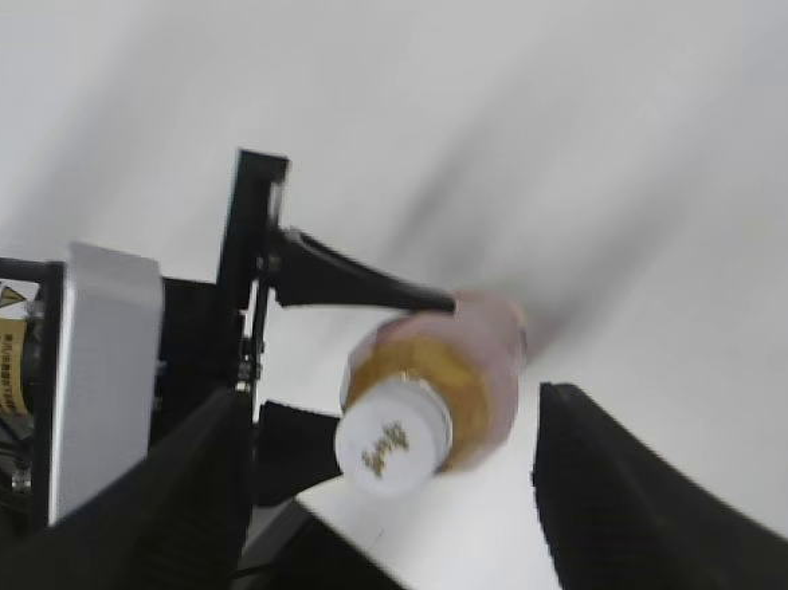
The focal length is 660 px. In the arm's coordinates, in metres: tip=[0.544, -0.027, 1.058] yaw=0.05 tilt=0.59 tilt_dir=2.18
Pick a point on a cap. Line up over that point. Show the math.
Cap: pixel (392, 435)
Spot straight below the gripper: (500, 388)
Error right in the image ≈ -0.022 m
Error up in the image ≈ -0.010 m
Image right, in the arm's axes = (cos(yaw), sin(yaw)) = (cos(0.05), sin(0.05)) = (0.999, 0.050)
Image up, in the arm's axes = (-sin(yaw), cos(yaw)) = (-0.050, 0.999)
Move = error right × image right + error up × image up = -0.022 × (0.999, 0.050) + (-0.010) × (-0.050, 0.999) = (-0.021, -0.011) m
Target = tip + move = (0.544, -0.027) + (-0.021, -0.011) = (0.523, -0.038) m
Length of the move = √((-0.021)² + (-0.011)²) = 0.024 m
Lined up already (within 0.02 m)? 0.024 ≥ 0.02, so no
